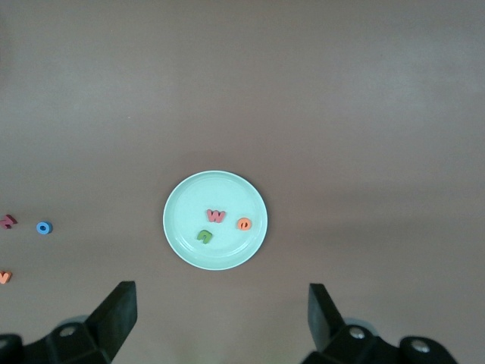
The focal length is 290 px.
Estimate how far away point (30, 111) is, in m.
0.540
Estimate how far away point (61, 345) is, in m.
0.098
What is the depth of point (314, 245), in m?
0.593
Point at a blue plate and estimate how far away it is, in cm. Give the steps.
Location: (213, 246)
Opposite edges: (163, 220), (267, 220)
Apparent size = 267 - 163 = 104 px
Physical size ≈ 19.8 cm
Depth = focal length × physical size / apparent size = 290 × 19.8 / 104 = 55.2 cm
